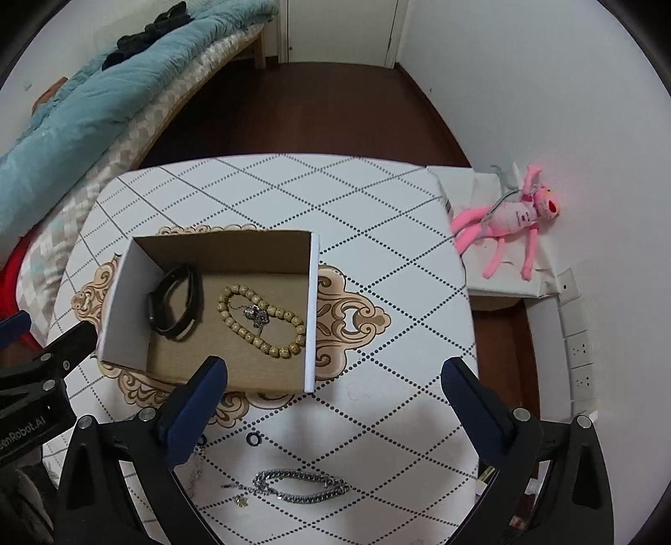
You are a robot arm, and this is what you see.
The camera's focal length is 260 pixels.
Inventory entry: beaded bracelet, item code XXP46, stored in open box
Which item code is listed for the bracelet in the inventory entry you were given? Item code XXP46
Roughly how far is the table @ column 378, row 210 from the box @ column 210, row 252 in the actual scene? Roughly 20cm.
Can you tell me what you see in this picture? A room with a bed, where a white patterned table holds an open box with a black band and a beaded bracelet inside, more jewelry lies nearby, and a pink plush toy rests on a white surface by the wall.
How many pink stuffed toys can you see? There is one pink stuffed toy.
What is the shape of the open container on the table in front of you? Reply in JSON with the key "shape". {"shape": "rectangular"}
Straight-line distance, the surface at column 283, row 265 to the plush toy @ column 508, row 218? Roughly 64cm.
